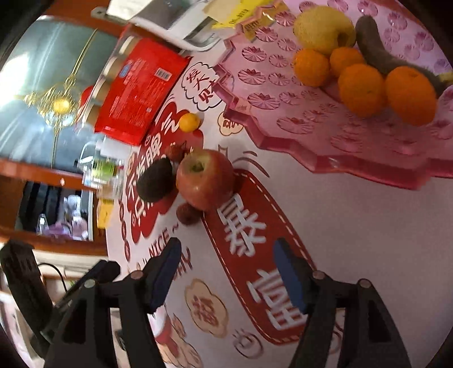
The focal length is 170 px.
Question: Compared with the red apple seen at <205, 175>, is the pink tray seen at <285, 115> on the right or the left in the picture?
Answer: right

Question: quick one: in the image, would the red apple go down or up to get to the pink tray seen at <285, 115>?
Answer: up

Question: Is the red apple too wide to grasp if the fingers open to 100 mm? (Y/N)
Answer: N

